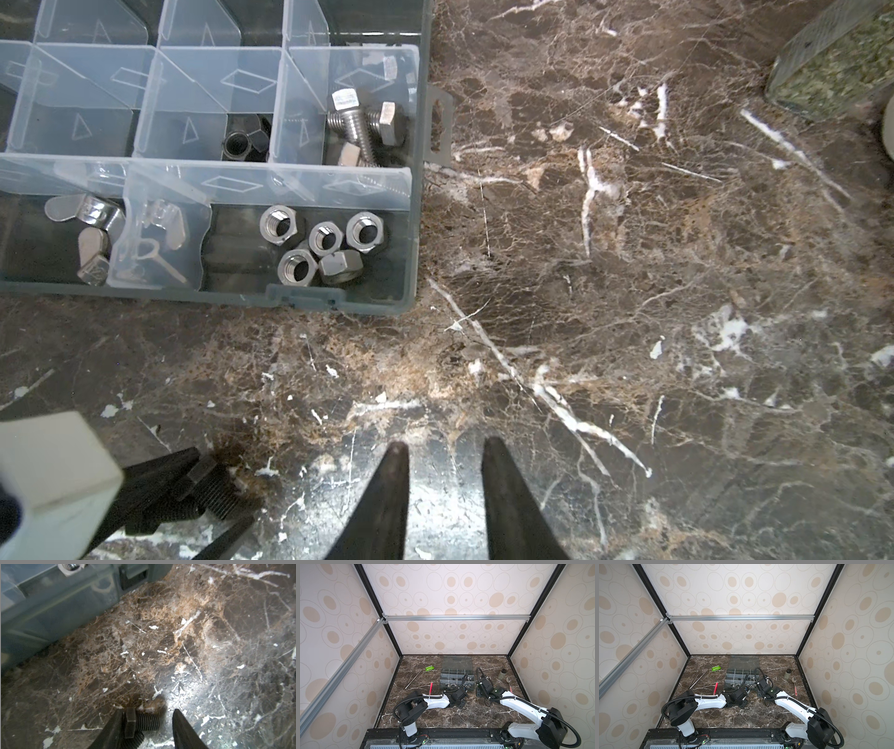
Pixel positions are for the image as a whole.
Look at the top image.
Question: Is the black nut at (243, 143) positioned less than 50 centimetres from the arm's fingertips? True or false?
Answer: True.

